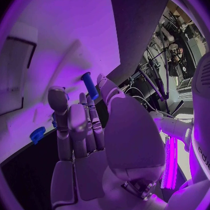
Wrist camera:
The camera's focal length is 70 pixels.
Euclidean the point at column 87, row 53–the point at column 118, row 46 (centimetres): 7.5
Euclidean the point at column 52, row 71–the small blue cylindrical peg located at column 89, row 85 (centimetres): 6.3
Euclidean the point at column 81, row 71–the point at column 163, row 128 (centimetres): 47.4
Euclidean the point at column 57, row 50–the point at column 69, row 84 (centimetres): 6.4
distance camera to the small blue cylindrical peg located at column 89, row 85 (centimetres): 11.6
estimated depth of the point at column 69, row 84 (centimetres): 11.3
